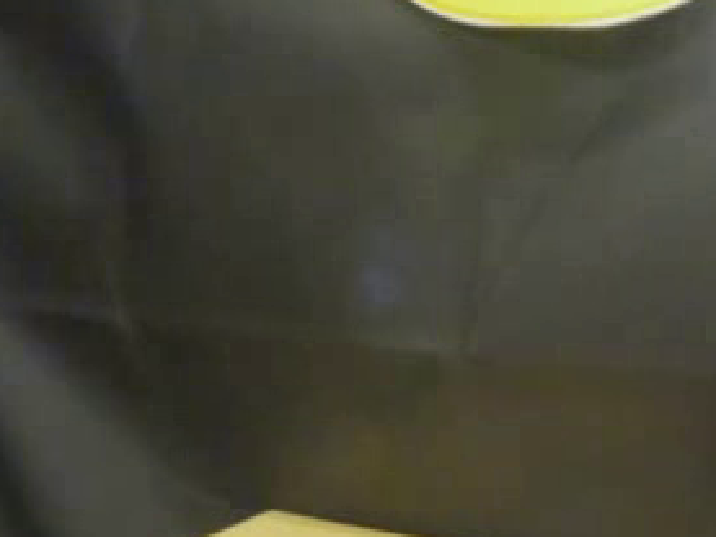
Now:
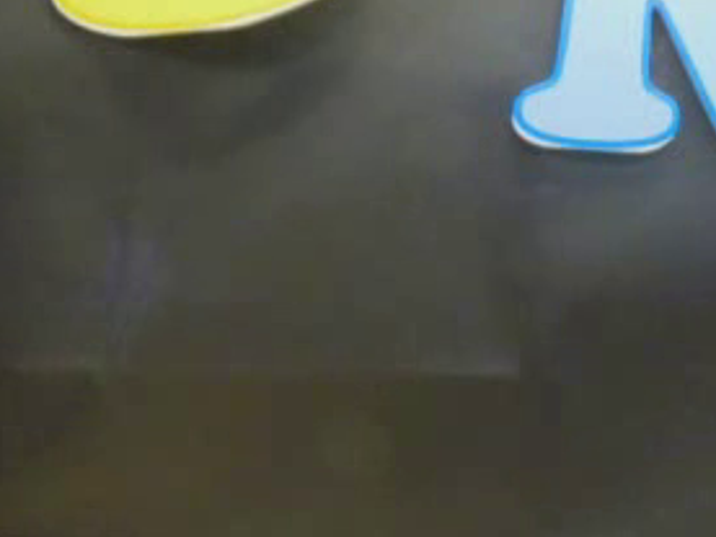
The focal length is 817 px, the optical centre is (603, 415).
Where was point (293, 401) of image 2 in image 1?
[644, 396]
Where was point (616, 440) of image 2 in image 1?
out of view
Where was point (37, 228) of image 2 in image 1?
[380, 209]
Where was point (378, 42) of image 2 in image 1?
out of view
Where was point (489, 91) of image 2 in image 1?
out of view
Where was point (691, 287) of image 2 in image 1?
out of view
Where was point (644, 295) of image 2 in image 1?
out of view
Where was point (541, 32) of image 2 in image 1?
out of view
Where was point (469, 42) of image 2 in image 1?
out of view
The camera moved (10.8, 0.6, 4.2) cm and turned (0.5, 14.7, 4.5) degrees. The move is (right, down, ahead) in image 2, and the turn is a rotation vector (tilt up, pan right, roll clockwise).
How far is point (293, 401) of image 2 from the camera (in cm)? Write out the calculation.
Match in image 1: (644, 396)
Lens distortion: too large to triangulate
Depth by eye: about 62.0 cm
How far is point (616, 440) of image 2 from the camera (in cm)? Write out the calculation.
Match in image 1: out of view, so can't triangulate
Depth by eye: about 64.8 cm
